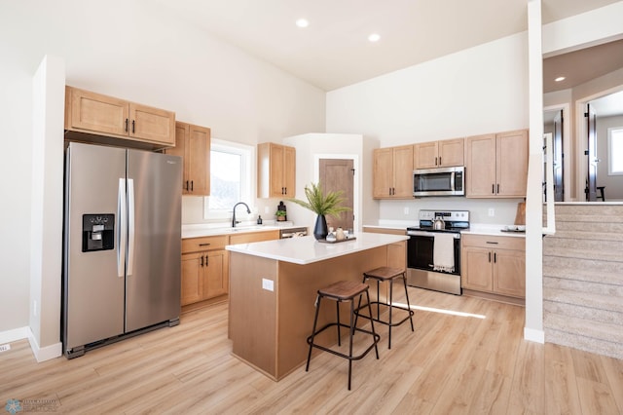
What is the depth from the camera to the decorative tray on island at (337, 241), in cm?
285.7
